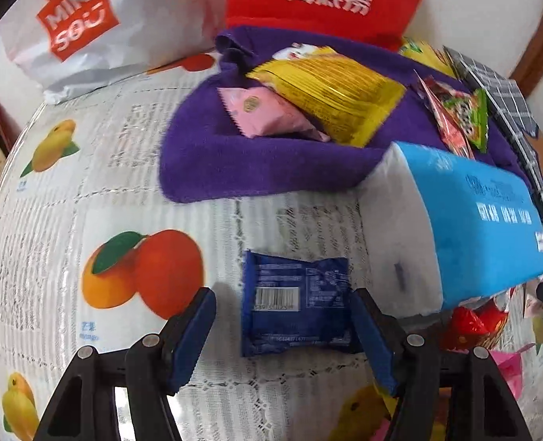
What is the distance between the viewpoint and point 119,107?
18.3 centimetres

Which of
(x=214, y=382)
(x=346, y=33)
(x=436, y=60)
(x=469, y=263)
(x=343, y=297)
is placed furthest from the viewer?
(x=436, y=60)

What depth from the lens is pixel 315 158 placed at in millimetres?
129

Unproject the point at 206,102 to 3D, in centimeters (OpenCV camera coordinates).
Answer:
(-4.0, -7.3, 13.3)

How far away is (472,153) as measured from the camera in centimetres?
18.5

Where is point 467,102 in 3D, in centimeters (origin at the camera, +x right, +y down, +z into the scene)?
(21.3, -13.4, 17.9)

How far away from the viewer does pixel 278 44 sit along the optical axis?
0.739ft

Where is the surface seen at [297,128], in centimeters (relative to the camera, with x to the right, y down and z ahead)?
(1.5, -5.5, 13.7)

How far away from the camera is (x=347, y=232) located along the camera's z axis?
145 millimetres

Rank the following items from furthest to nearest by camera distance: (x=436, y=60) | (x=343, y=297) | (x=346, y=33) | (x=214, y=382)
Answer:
(x=436, y=60), (x=346, y=33), (x=343, y=297), (x=214, y=382)

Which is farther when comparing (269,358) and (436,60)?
(436,60)

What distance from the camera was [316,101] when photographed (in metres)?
0.121

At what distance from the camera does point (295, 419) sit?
0.308 feet

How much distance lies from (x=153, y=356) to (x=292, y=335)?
0.231 ft

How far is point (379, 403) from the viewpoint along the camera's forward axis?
98 millimetres

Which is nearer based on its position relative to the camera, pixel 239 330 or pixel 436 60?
pixel 239 330

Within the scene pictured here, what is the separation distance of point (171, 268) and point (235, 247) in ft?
0.125

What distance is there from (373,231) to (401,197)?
34 mm

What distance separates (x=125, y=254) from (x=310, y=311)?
0.362 ft

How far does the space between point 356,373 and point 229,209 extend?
4.71 inches

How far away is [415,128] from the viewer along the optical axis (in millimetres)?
201

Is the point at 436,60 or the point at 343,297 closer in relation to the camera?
the point at 343,297

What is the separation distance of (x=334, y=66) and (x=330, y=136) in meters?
0.044
